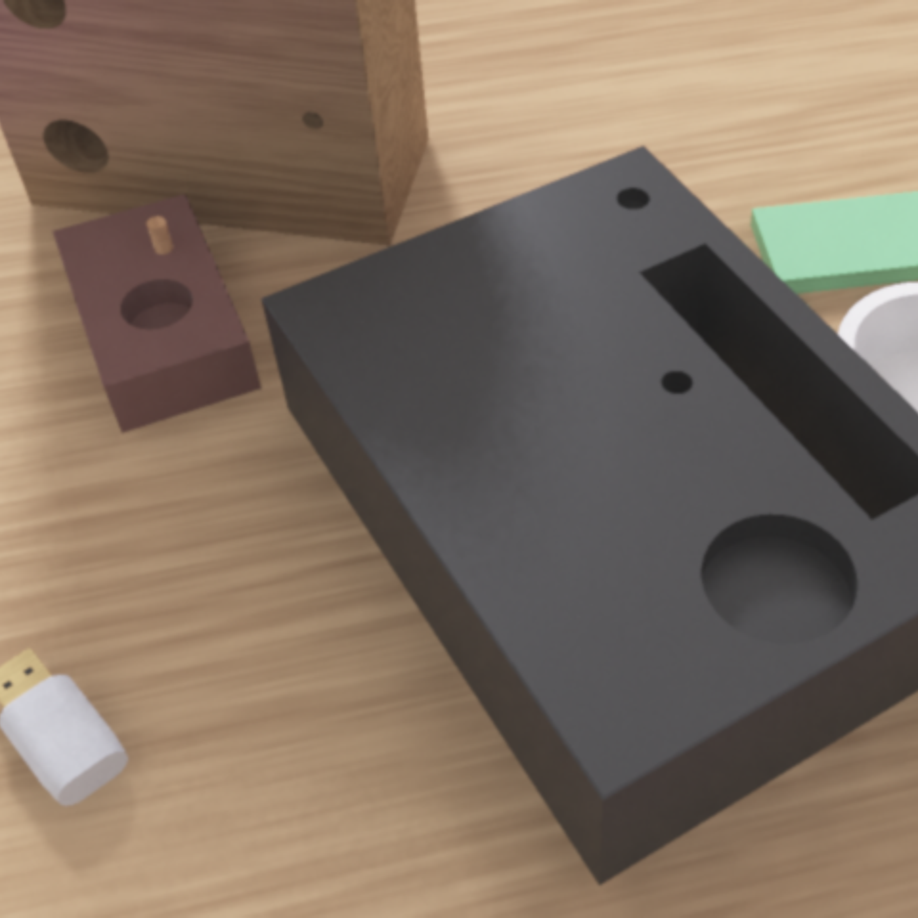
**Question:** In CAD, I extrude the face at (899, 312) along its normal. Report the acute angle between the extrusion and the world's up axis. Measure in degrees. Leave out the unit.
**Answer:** 89

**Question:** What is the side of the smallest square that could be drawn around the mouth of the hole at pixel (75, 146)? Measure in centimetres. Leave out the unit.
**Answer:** 1.9

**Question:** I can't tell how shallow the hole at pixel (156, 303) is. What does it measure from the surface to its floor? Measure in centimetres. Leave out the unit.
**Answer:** 0.9

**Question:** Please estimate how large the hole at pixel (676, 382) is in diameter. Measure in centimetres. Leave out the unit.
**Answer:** 0.8

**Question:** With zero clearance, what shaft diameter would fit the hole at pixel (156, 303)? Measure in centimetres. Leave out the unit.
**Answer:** 1.9

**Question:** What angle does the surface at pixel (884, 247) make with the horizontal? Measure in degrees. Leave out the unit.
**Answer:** 0

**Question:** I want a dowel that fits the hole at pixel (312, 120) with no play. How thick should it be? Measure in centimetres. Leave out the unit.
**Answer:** 0.6

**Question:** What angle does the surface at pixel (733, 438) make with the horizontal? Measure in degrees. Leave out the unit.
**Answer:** 0

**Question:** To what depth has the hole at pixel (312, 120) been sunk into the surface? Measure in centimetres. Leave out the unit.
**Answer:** 0.6

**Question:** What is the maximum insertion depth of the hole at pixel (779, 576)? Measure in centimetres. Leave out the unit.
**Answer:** 0.8

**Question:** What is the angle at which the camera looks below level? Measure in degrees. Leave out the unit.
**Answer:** 51

